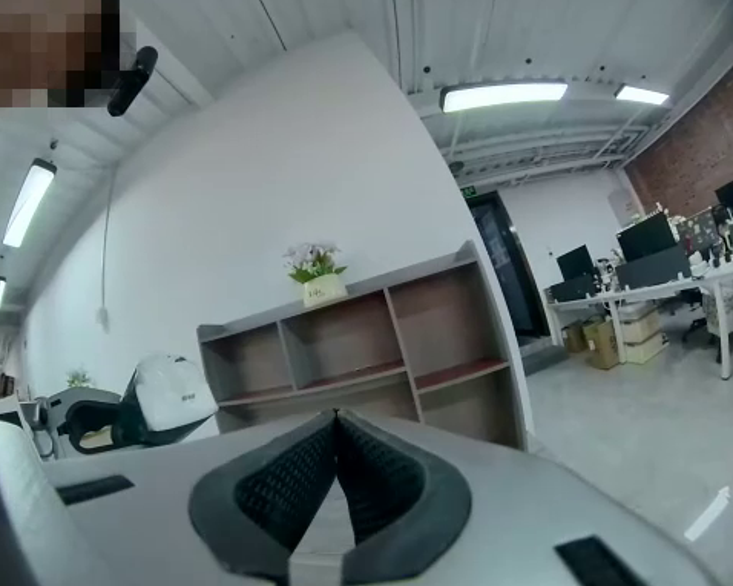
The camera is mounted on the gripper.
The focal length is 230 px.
the depth at the spot at 558,312 in centimetres? Say it as you would aloud.
=> three hundred one centimetres
Estimate the distance from the camera to the spot at 192,235. Give it in centimetres. Say it as you would aloud.
=> eighty-six centimetres
Give me the range from the camera to the spot at 249,333. Give it in centimetres. Say it as you would aloud.
=> seventy centimetres
